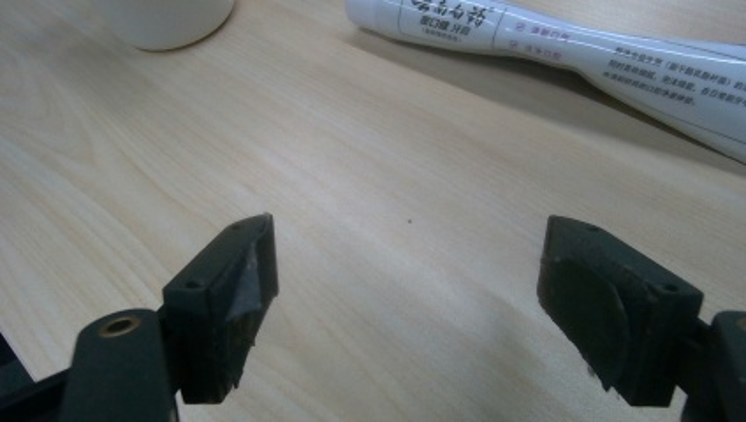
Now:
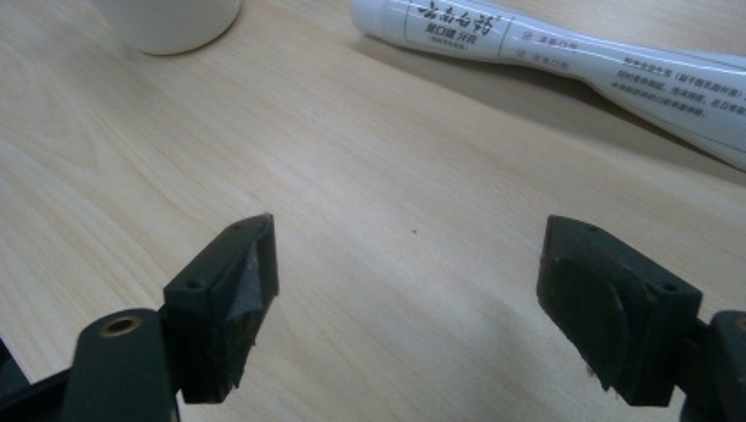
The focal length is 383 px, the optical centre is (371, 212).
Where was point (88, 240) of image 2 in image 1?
[86, 233]
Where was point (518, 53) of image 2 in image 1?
[511, 44]
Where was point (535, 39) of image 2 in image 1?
[528, 30]
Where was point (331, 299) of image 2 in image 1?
[328, 288]
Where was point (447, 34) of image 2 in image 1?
[441, 26]
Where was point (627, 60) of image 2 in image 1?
[618, 50]
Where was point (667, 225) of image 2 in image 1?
[658, 212]
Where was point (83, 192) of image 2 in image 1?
[80, 186]
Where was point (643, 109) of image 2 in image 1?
[634, 98]
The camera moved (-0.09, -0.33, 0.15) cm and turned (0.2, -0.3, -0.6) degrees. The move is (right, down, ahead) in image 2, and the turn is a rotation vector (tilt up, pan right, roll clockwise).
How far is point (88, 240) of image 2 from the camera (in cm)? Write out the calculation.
Match in image 1: (86, 233)
Lens distortion: small
Corrected for the turn = (86, 233) rotated by (-0.2, 0.3, 0.6) degrees = (89, 231)
Shift in y = 231 - 240 = -9 px, too small to triangulate
Depth by eye ≈ 15.7 cm
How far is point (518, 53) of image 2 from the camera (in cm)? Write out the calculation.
Match in image 1: (511, 44)
Lens distortion: small
Corrected for the turn = (511, 44) rotated by (-0.2, 0.3, 0.6) degrees = (515, 47)
Shift in y = 47 - 53 = -6 px, too small to triangulate
Depth by eye ≈ 15.1 cm
